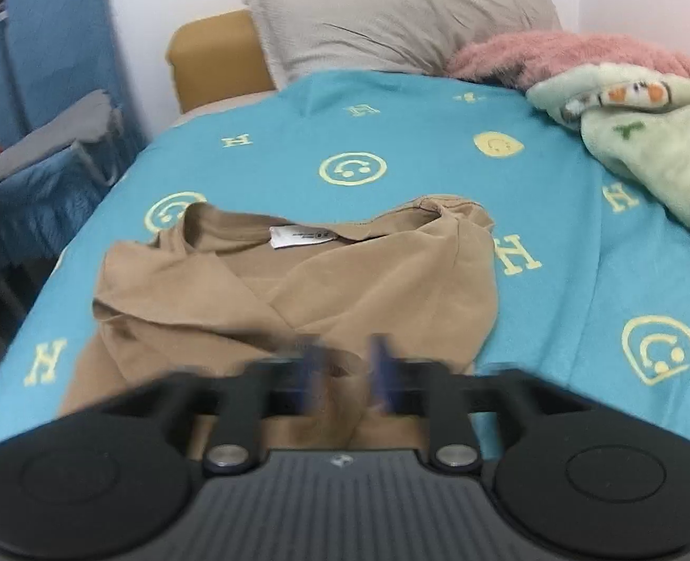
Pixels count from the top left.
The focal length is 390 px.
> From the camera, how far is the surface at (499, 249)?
about 31.3 centimetres
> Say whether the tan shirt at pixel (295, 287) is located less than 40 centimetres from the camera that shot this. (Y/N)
Y
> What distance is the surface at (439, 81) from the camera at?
about 62.7 centimetres
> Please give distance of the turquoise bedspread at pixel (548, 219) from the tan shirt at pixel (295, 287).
about 25.1 centimetres
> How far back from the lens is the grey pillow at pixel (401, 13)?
about 63.4 centimetres
